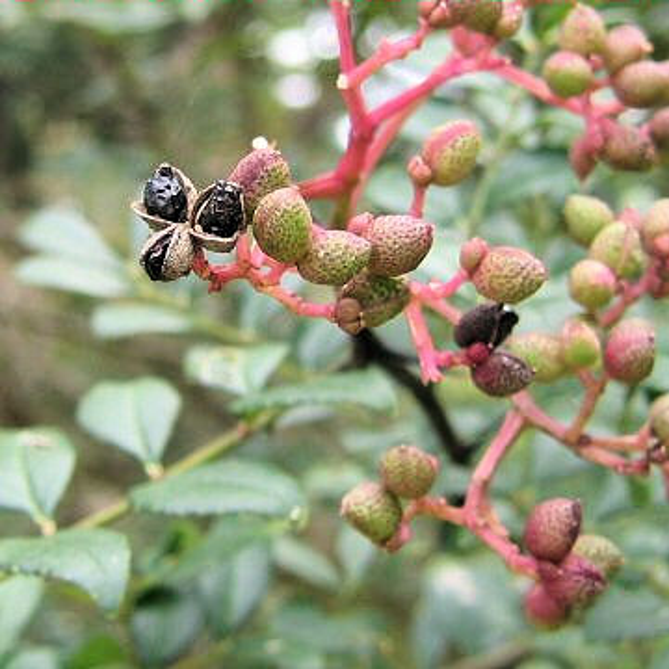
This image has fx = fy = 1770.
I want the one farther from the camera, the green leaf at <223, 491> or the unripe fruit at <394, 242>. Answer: The green leaf.
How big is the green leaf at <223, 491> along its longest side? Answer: Approximately 1.3 centimetres.
